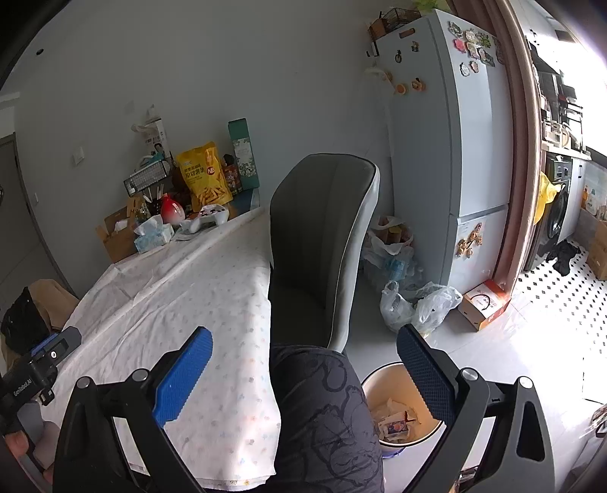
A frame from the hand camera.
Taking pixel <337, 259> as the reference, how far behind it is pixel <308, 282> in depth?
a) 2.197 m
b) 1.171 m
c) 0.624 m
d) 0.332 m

d)

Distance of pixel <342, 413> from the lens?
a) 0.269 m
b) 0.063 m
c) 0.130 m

a)

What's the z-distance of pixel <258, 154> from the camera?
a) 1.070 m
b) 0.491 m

a)

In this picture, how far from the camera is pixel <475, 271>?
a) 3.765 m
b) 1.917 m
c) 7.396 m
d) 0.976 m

d)

